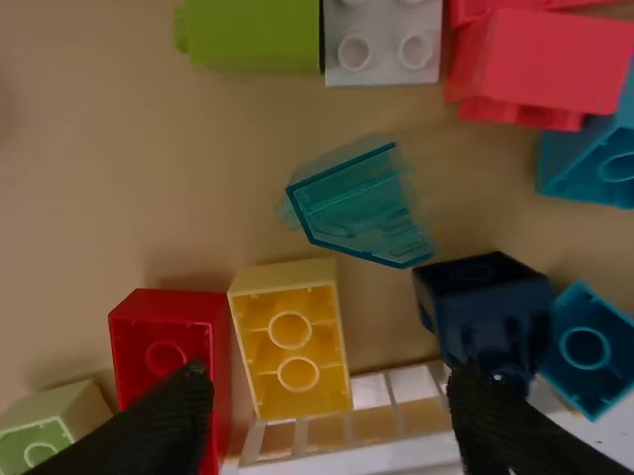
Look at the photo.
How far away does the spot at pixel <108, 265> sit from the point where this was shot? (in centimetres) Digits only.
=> 13.7
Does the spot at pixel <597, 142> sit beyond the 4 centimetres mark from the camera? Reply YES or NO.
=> YES
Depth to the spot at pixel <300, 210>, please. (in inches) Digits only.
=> 3.9
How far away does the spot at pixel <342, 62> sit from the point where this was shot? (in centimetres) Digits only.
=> 10.4
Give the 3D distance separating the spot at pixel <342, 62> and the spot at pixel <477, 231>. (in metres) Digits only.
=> 0.072
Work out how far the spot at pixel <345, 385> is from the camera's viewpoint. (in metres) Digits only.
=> 0.125
